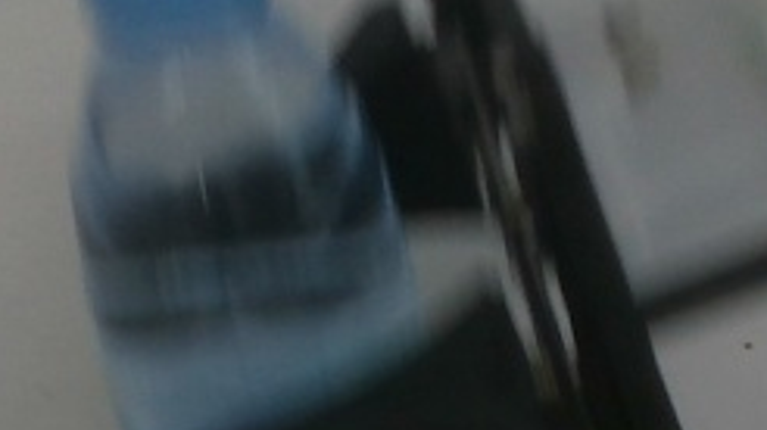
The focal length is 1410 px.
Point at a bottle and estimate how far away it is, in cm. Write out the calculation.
Position in the image: (241, 232)
Edges: (82, 251), (383, 184)
Size in pixels = √((383 - 82)² + (251 - 184)²) = 308 px
Actual size ≈ 6.1 cm
Distance from the camera = focal length · actual size / size in pixels = 1410 · 6.1 / 308 = 27.9 cm
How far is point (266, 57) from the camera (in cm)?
26.9
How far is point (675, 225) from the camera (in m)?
0.257
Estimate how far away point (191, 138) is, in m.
0.262
